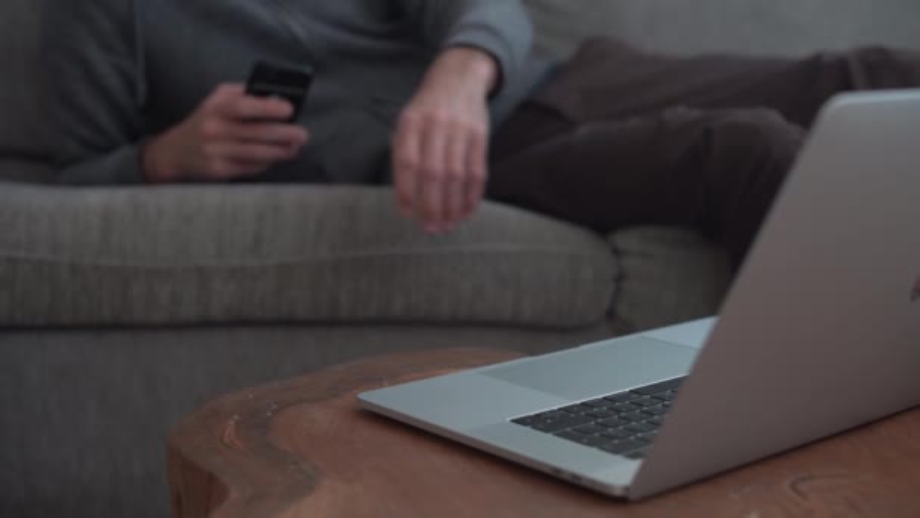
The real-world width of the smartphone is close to 0.06 m.
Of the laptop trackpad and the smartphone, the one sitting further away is the smartphone.
